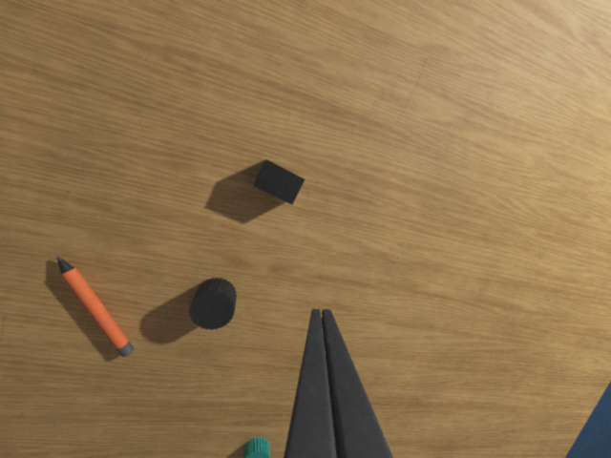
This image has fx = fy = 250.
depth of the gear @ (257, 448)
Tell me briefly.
About 28.6 cm from the camera.

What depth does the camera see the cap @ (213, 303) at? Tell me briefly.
Close to 21.7 cm.

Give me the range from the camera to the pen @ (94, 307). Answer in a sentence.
I'd estimate 21.5 cm.

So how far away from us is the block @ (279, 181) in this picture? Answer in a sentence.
It's roughly 20.5 cm from the lens.

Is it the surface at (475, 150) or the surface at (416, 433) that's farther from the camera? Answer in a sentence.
The surface at (416, 433), it's more distant.

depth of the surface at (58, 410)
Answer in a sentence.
I'd estimate 24.2 cm.

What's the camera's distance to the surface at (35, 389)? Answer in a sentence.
The depth is 23.3 cm.

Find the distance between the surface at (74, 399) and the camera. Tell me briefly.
Estimated at 24.2 cm.

